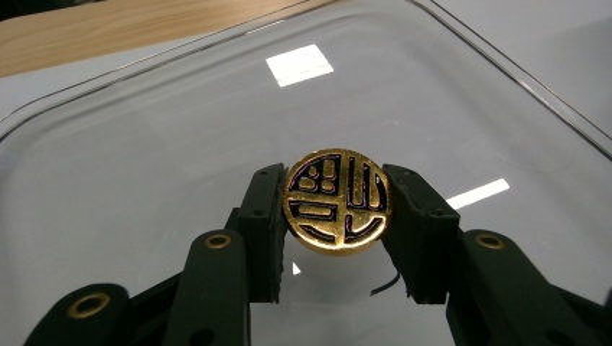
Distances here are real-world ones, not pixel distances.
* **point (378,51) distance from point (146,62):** 6 inches
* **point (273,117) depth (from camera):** 7 inches
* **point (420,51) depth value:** 8 inches
